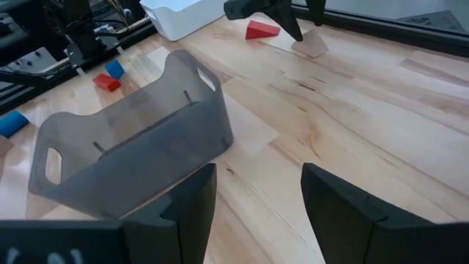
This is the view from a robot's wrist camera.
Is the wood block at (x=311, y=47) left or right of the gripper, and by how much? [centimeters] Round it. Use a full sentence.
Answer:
Compared with the fingertips, the wood block at (x=311, y=47) sits off to the side by 11 cm right.
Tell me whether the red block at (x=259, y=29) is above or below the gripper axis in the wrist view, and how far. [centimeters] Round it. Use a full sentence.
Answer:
In tool coordinates, the vertical delta from the gripper's pointing axis to the red block at (x=259, y=29) is 8 cm up.
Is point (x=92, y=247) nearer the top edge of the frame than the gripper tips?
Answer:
No.
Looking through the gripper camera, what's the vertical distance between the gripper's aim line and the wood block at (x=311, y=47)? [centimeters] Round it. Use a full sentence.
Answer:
For the arm to point straight at the wood block at (x=311, y=47), its up/down shift in the gripper's own frame is 5 cm up.
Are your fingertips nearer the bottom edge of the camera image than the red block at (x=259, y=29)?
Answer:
Yes.
